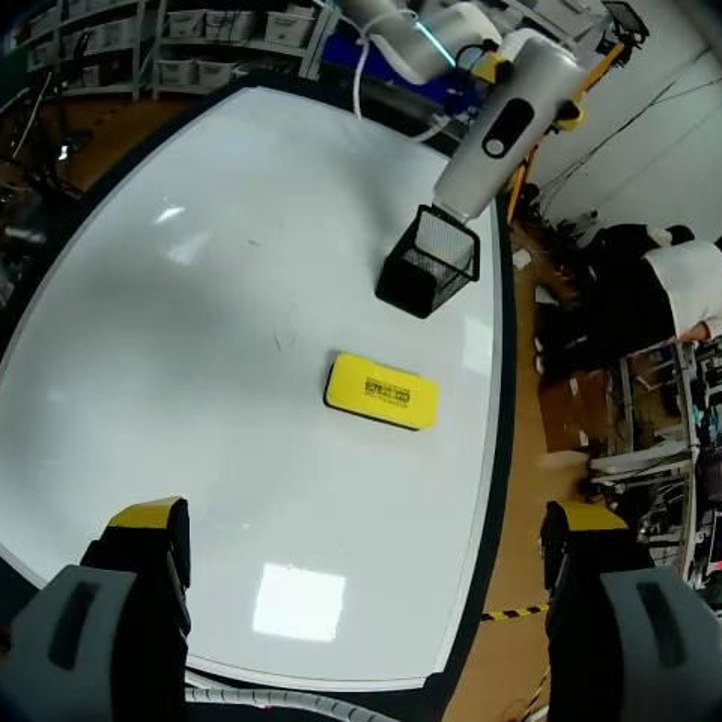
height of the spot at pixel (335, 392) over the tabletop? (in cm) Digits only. 2.2
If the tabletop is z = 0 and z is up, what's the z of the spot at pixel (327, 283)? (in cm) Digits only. 0.0
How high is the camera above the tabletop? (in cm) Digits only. 29.0
